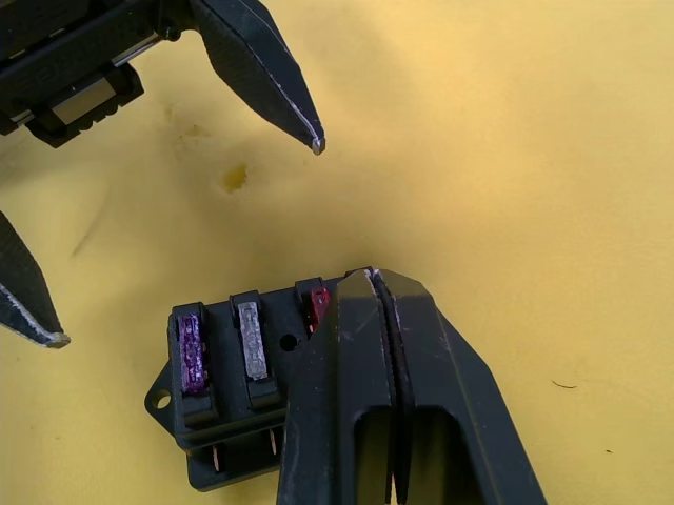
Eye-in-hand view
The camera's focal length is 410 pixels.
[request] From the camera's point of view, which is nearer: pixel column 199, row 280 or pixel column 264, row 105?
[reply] Pixel column 264, row 105, I think.
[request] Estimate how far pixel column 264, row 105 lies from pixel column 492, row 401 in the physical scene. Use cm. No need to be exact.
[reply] Close to 9 centimetres.
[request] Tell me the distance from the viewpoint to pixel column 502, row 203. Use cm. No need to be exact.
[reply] Around 14 centimetres.
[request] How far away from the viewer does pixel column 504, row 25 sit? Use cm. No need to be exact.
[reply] Close to 17 centimetres.
